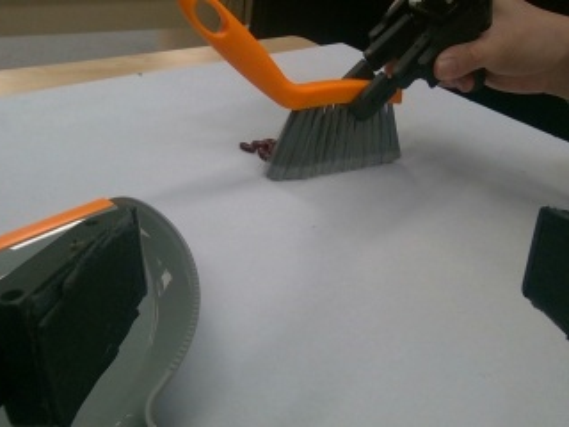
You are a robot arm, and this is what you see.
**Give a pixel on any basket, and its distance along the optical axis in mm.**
No basket in view, so I can't say.

